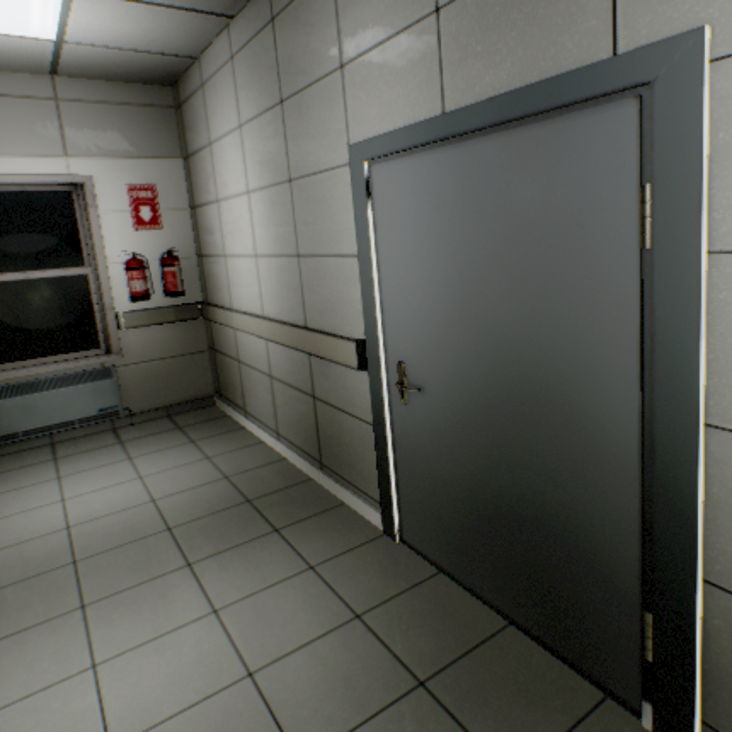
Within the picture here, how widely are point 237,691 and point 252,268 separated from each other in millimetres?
3006

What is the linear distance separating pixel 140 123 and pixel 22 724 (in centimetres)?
489

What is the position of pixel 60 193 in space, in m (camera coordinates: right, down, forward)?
(-2.82, -1.65, 5.38)

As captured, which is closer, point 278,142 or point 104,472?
point 278,142

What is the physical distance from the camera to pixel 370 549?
3164mm

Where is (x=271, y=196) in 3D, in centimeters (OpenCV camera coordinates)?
(-65, -121, 387)

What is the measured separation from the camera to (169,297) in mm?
5654

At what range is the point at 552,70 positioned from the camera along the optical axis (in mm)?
1643

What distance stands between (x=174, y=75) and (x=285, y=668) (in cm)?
497

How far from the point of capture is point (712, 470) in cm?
148

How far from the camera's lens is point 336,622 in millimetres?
2635

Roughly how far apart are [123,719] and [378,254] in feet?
7.12

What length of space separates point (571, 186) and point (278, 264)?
2676 mm

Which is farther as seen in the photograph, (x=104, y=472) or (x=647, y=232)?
(x=104, y=472)

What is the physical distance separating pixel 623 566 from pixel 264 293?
3.28m

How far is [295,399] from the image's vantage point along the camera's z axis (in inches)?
166

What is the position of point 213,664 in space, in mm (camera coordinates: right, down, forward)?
(-614, 1234, 2504)

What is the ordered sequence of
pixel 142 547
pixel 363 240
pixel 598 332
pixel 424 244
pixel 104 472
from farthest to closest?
1. pixel 104 472
2. pixel 142 547
3. pixel 363 240
4. pixel 424 244
5. pixel 598 332

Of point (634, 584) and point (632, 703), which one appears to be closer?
point (634, 584)

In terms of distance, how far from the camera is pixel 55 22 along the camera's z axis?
3.83 m

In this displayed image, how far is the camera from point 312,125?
3140mm

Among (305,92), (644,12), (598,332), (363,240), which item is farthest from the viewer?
(305,92)

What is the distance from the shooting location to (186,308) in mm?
5892
